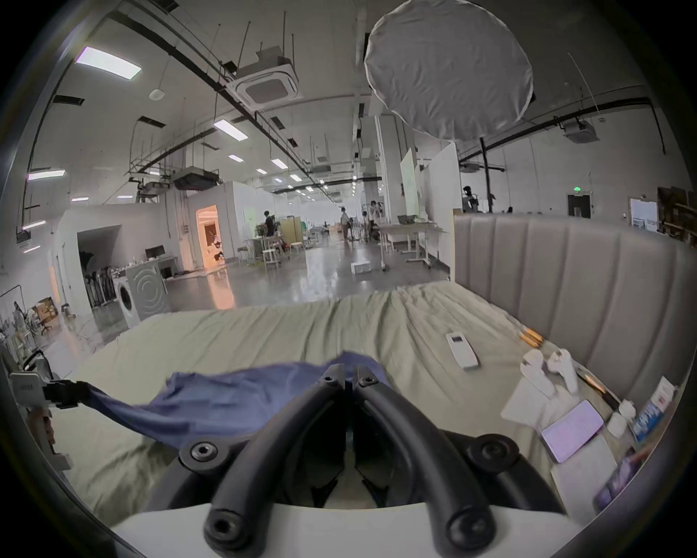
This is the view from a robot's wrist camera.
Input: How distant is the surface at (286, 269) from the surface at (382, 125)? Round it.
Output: about 5.0 metres
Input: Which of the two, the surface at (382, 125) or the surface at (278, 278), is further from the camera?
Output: the surface at (382, 125)
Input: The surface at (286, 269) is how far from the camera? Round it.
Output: about 4.5 metres
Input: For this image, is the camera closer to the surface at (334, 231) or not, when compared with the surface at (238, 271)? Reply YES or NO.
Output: NO
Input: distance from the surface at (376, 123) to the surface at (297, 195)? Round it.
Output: about 3.7 metres
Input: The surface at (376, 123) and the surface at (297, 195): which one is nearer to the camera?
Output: the surface at (376, 123)
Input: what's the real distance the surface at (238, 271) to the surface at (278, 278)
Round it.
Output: about 2.0 metres
